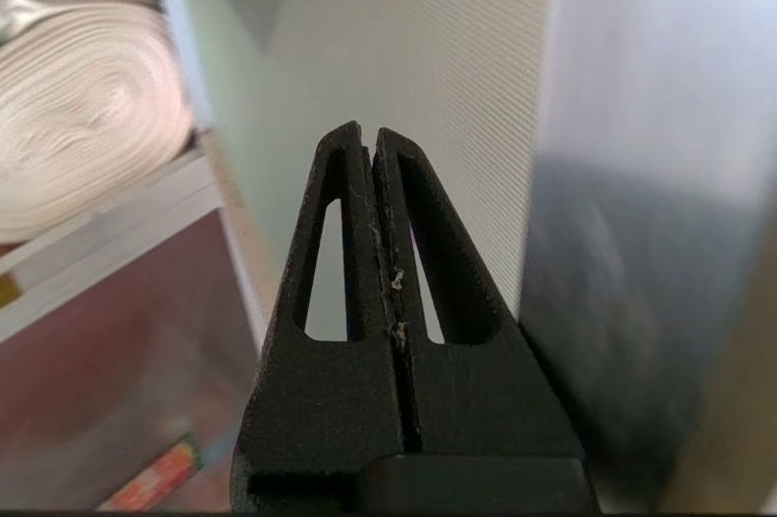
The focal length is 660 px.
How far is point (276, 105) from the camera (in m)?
0.533
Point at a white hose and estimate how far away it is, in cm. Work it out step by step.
Pixel: (53, 121)
Edges: (5, 45), (96, 203)
Apparent span = sqrt((96 - 5)^2 + (203 - 45)^2) = 182 px
Real span: about 17.8 cm
Distance from the camera = focal length * real span / apparent span = 660 * 17.8 / 182 = 64.5 cm
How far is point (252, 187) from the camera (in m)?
0.665
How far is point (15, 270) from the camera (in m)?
0.614
